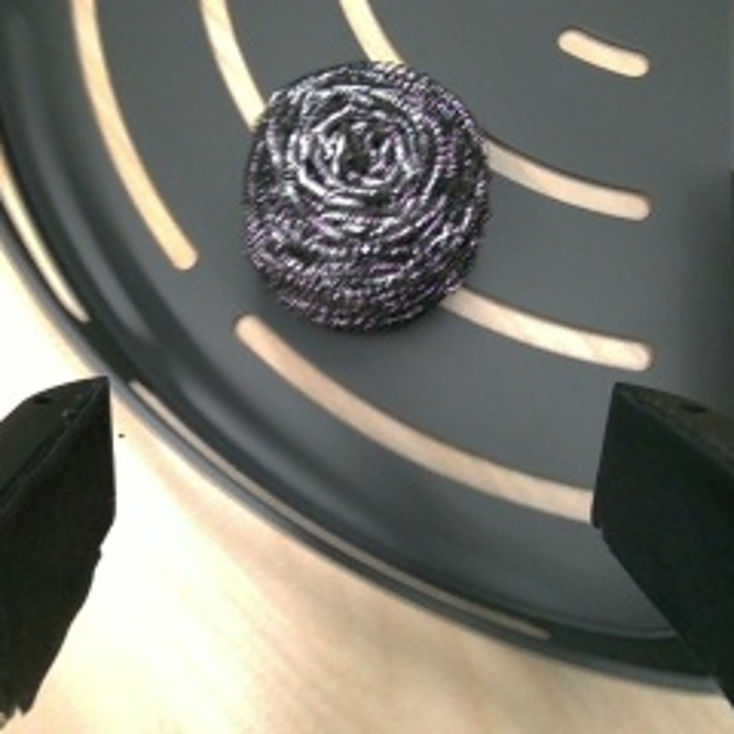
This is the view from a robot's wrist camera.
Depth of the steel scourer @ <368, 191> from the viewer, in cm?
Around 14.5 cm.
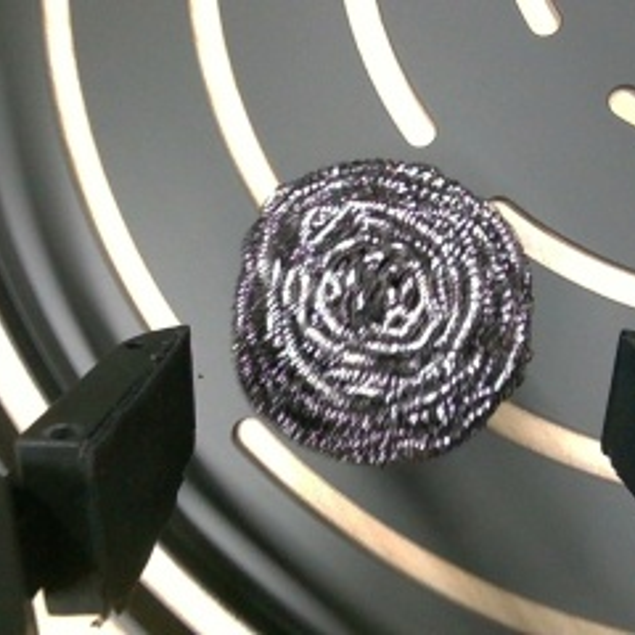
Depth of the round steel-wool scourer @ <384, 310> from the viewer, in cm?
Around 10.1 cm.
